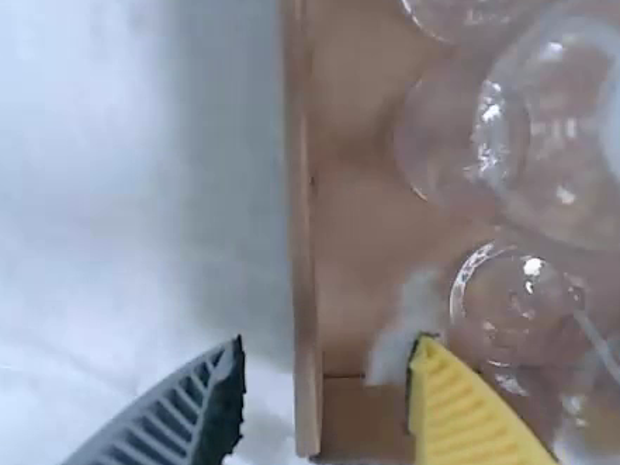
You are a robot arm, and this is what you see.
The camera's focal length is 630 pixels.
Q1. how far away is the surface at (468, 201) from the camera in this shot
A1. about 7.2 in

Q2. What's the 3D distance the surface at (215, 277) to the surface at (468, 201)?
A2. about 3.0 in

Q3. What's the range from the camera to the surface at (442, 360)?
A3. about 4.8 in

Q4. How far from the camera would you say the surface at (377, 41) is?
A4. about 7.0 in

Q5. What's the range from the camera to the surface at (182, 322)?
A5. about 7.3 in

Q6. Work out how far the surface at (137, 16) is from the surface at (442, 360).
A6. about 4.9 in

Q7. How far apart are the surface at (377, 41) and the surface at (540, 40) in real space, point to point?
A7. about 1.7 in

